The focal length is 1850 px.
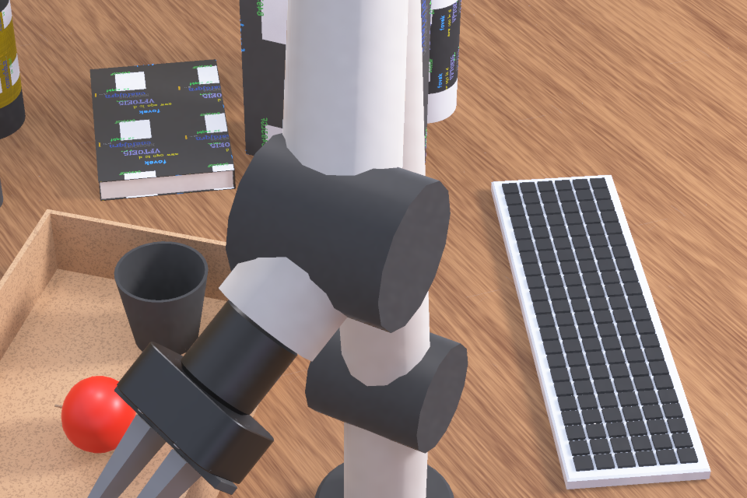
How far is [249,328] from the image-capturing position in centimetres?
106.6

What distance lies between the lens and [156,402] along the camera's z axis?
1.072 meters

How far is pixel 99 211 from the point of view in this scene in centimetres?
194.4

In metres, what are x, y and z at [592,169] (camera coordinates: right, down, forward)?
(0.238, -0.087, 2.009)

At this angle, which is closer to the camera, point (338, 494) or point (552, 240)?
point (338, 494)

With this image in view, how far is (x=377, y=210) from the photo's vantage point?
1.039 m

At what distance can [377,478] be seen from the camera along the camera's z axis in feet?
4.989

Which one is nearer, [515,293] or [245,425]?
[245,425]

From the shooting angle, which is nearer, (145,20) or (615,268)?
(615,268)

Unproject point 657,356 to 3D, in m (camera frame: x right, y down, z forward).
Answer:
(0.270, 0.103, 1.757)

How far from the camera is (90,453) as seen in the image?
5.487ft

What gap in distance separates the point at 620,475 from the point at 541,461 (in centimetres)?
7.4

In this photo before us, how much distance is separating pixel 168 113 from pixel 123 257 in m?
0.323

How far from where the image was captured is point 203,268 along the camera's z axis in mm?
1752

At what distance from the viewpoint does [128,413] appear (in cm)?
164.6

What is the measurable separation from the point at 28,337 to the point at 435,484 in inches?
17.57

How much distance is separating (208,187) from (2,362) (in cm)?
32.5
